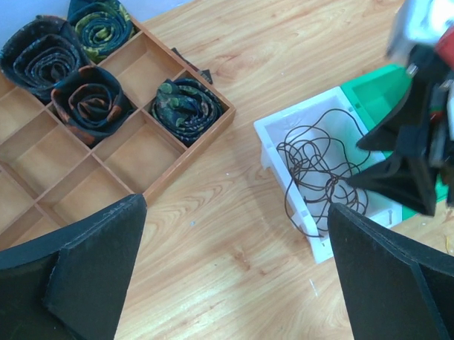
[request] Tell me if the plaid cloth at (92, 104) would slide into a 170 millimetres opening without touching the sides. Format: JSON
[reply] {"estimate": true}
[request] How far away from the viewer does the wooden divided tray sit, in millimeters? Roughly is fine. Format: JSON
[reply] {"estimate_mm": 370}
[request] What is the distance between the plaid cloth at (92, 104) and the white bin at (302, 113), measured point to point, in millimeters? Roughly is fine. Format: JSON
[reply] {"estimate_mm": 272}
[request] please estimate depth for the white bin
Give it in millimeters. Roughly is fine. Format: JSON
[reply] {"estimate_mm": 405}
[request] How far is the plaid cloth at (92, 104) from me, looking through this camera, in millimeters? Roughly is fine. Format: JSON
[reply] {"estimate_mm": 418}
